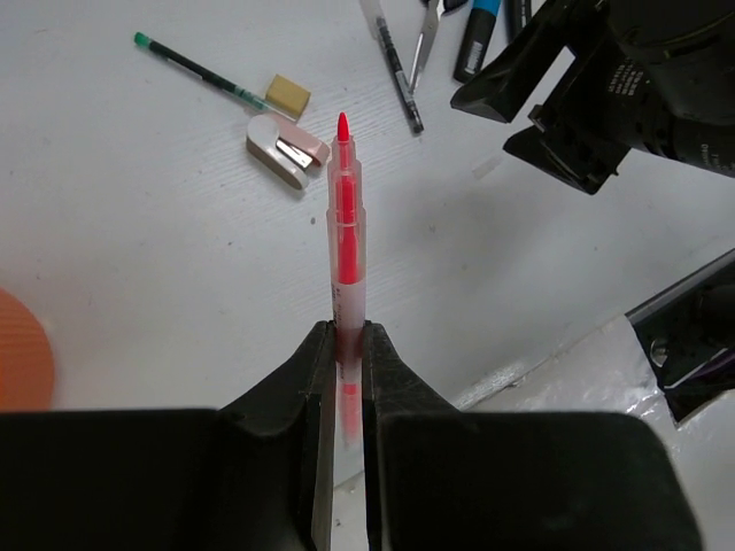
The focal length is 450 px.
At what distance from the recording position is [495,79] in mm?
280

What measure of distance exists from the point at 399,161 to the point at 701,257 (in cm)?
35.6

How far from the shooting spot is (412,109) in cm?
40.9

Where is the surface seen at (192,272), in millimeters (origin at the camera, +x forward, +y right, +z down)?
(352, -140, -7)

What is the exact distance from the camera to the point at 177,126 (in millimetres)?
360

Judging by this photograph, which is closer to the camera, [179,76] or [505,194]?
[179,76]

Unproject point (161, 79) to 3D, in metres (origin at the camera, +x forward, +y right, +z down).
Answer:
(0.361, -0.170, -0.164)

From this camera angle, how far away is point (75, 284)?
0.330m

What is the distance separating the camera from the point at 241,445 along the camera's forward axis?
4.3 cm

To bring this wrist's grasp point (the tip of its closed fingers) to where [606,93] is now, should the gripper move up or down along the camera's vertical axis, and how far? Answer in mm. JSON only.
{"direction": "up", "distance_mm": 118}

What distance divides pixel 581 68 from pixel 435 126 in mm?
188

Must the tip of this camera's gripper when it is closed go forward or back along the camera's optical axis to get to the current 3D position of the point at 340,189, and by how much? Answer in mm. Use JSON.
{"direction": "back", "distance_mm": 50}

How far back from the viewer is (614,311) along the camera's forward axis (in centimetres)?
45.1

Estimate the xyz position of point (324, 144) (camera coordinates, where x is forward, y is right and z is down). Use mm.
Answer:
(369, -38, -114)

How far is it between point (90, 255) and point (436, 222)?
0.284 meters

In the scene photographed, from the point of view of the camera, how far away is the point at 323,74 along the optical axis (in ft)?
1.303

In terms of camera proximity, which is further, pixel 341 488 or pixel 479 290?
pixel 479 290

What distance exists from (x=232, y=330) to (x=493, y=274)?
23.7 centimetres

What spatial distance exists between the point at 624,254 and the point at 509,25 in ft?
0.856

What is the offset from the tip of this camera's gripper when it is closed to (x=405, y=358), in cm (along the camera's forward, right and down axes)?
(24.0, 3.6, 5.0)

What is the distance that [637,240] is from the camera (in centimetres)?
46.8

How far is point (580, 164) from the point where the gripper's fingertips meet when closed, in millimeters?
208

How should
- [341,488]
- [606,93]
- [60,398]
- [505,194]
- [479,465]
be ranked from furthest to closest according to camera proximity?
[505,194] > [60,398] > [606,93] > [341,488] > [479,465]

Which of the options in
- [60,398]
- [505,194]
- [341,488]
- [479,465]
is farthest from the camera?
[505,194]

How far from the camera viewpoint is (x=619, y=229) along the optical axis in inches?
18.24

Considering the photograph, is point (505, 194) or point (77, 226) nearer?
point (77, 226)

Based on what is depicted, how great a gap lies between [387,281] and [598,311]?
22.2 cm
